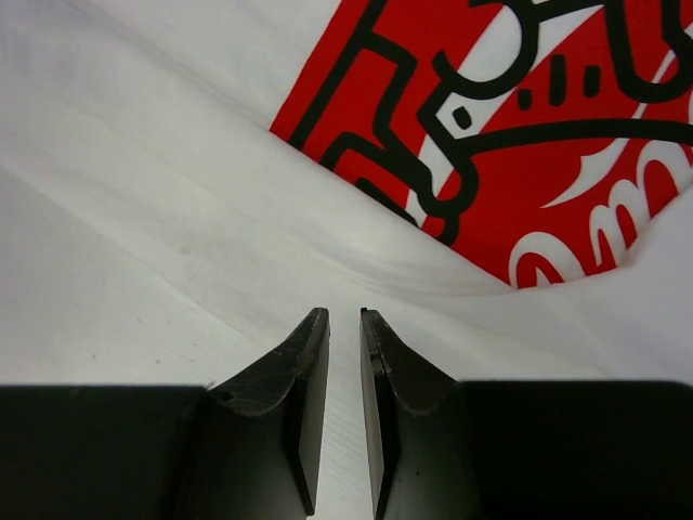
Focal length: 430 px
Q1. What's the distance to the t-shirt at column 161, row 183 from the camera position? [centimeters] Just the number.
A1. 20.3

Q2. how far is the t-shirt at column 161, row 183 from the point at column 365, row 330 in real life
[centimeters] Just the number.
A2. 13.8

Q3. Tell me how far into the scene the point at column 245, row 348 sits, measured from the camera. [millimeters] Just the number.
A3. 217

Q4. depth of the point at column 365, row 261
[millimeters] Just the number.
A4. 196

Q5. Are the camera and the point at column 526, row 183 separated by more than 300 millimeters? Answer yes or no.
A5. No

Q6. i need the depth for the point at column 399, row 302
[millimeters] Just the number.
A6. 199

